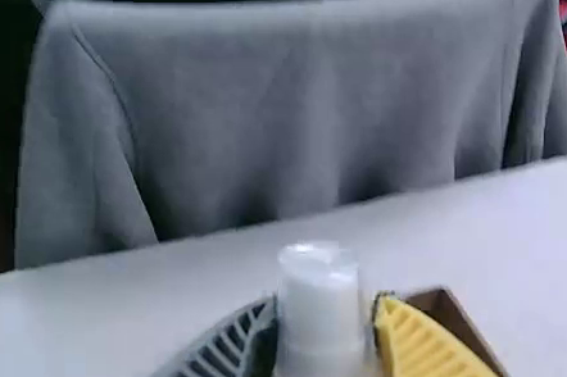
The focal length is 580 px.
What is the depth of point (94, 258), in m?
0.514
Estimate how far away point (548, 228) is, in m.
0.538
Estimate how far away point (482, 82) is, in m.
0.583
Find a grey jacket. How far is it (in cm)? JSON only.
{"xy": [180, 122], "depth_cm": 49.1}
